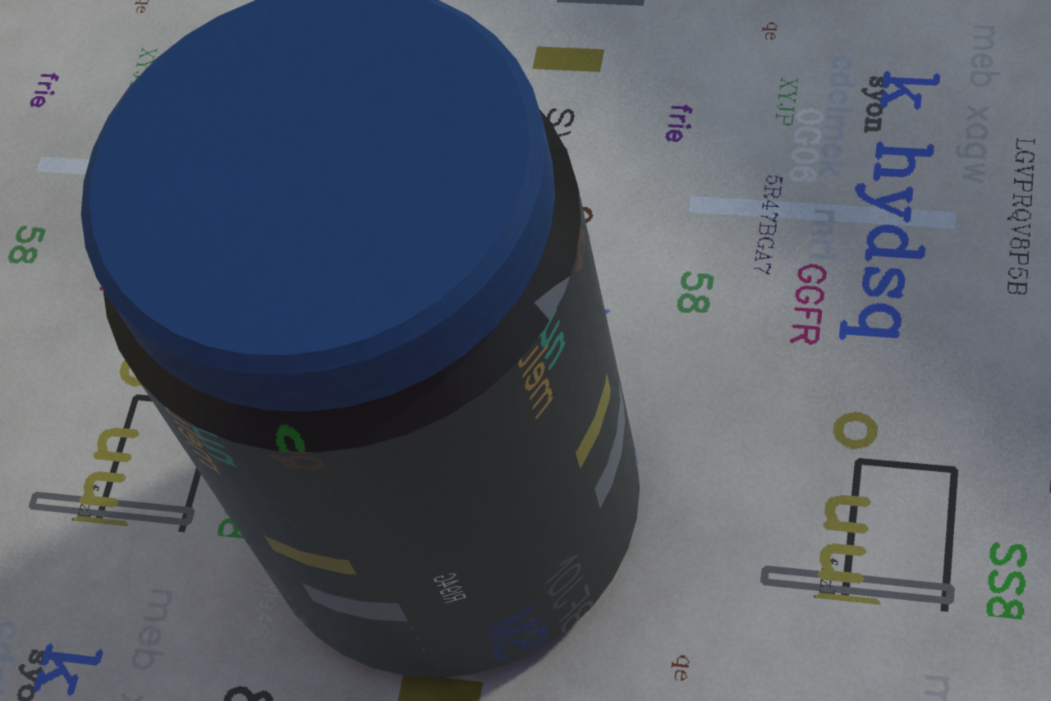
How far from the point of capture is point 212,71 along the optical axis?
0.29m

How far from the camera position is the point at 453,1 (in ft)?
1.47

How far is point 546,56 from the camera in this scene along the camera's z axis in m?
0.44

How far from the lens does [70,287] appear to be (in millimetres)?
424

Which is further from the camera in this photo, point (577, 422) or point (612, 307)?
point (612, 307)

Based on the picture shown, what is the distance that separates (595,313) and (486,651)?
0.08m

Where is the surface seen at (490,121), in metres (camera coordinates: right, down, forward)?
(-0.005, -0.034, 0.278)

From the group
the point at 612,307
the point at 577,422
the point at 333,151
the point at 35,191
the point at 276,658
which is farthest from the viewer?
the point at 35,191

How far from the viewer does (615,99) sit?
42.8cm

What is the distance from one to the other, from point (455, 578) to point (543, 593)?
0.03m

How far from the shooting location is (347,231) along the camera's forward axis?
0.27 meters

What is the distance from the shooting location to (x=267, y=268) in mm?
270

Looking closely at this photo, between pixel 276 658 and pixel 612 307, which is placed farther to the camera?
pixel 612 307

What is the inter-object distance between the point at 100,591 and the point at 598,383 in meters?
0.13

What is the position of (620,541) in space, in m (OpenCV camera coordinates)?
(0.018, 0.036, 0.359)

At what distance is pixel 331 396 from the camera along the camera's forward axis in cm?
26.9

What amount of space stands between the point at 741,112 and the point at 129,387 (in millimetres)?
147

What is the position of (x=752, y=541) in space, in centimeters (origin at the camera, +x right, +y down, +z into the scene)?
(4.4, 3.7, 37.0)

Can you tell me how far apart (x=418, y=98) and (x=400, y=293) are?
0.112 ft

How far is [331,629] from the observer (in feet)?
1.15

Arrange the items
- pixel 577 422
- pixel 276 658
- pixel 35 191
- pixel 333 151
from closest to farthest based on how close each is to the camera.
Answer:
pixel 333 151 → pixel 577 422 → pixel 276 658 → pixel 35 191

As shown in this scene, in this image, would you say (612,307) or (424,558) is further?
(612,307)

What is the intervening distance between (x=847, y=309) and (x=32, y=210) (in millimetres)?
187
